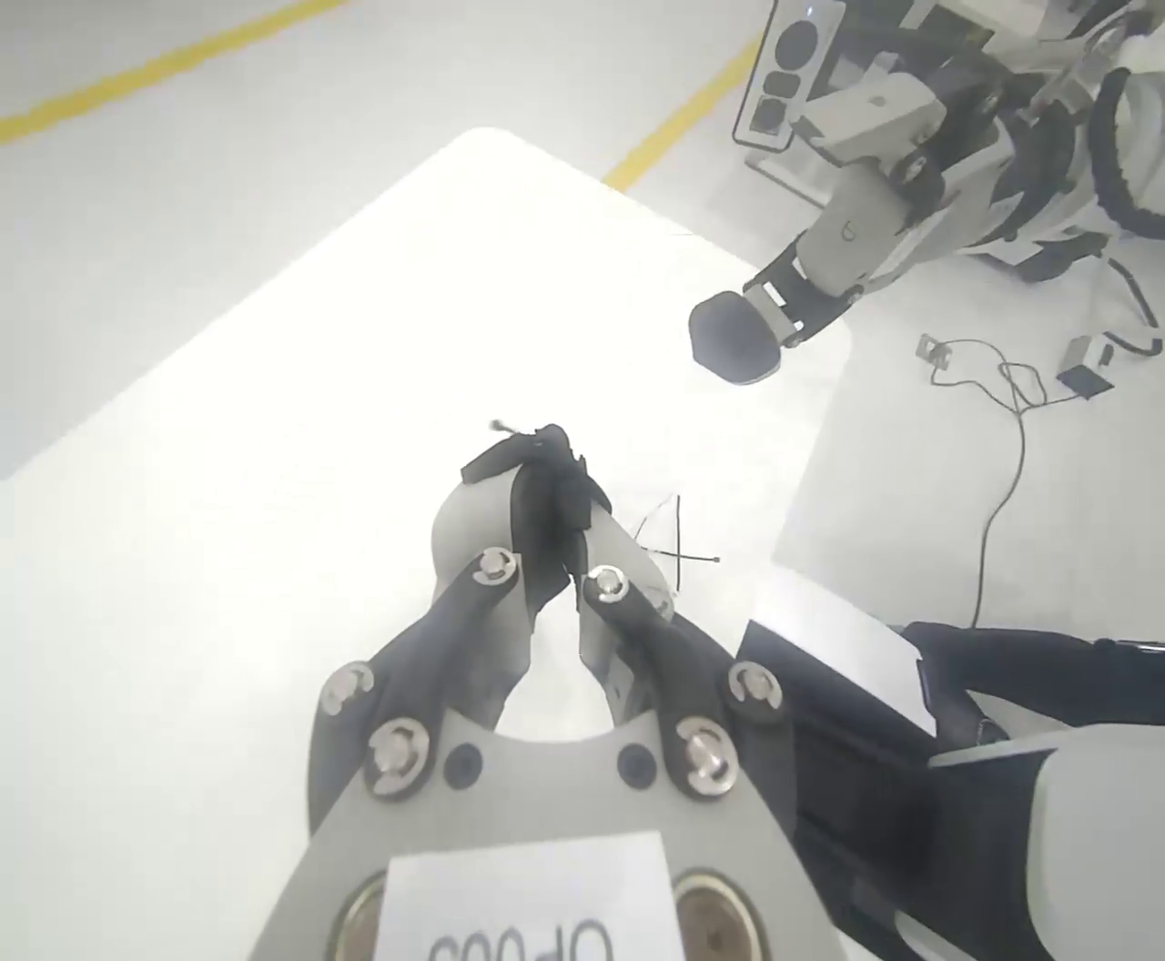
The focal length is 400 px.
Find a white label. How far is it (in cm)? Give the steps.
Location: (526, 895)
Opposite edges: (382, 896), (673, 896)
Span in pixels = 673 - 382 = 291 px
Actual span ~ 3.4 cm
Depth = focal length * actual span / span in pixels = 400 * 3.4 / 291 = 4.7 cm
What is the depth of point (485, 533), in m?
0.113
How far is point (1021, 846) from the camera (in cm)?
47.4
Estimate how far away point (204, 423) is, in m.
0.362
